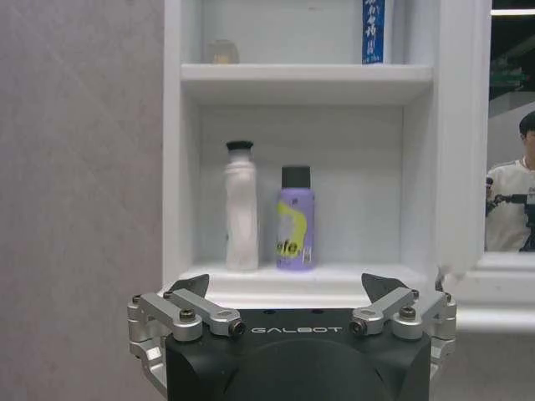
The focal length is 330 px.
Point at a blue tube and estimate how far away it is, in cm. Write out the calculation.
Position in the image: (373, 30)
Opposite edges: (363, 32), (384, 32)
Apparent size = 384 - 363 = 21 px
Real size: about 2.5 cm
Distance from the camera = focal length * real size / apparent size = 330 * 2.5 / 21 = 39.3 cm
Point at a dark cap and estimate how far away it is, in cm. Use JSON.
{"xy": [296, 177], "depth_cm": 37.2}
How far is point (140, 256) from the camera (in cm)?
44.7
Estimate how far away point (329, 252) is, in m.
0.431
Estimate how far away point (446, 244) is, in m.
0.316
